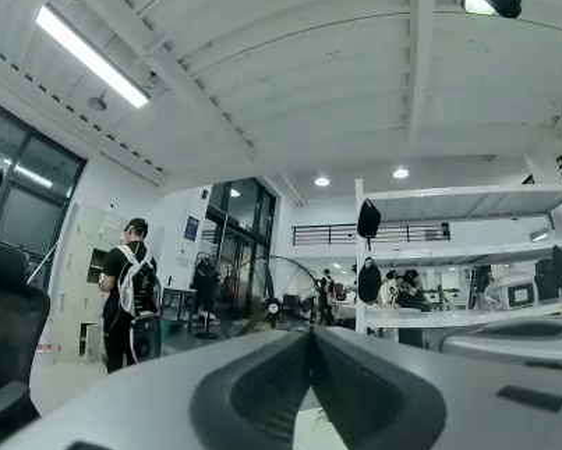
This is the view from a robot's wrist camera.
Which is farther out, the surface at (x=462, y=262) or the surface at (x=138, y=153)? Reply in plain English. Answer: Of the surface at (x=462, y=262) and the surface at (x=138, y=153), the one sitting further away is the surface at (x=138, y=153).
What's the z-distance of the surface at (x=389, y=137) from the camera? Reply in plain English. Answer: The distance between the lens and the surface at (x=389, y=137) is 200 centimeters.
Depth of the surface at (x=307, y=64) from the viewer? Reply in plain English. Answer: From where the picture was taken, the surface at (x=307, y=64) is about 148 centimeters away.
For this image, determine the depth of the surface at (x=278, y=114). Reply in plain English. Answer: Along the camera's viewing axis, the surface at (x=278, y=114) is 208 centimeters out.
